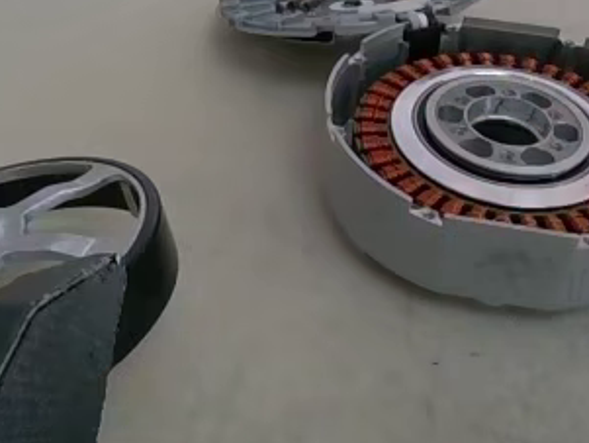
Going straight from the motor housing at pixel x=515, y=173 to point x=468, y=216 covers 1.9 cm.
Looking through the camera, point x=177, y=85 is about 23.3 cm away.
In this image, the depth of point x=468, y=216 is roughly 17.5 cm.
Relative to the camera, point x=163, y=436 sits at a depth of 14.9 cm.
Subtracting the depth of point x=435, y=387 from that of point x=251, y=161 gives 5.0 cm.
Along the camera's viewing axis, the motor housing at pixel x=515, y=173 is 18.3 cm out.
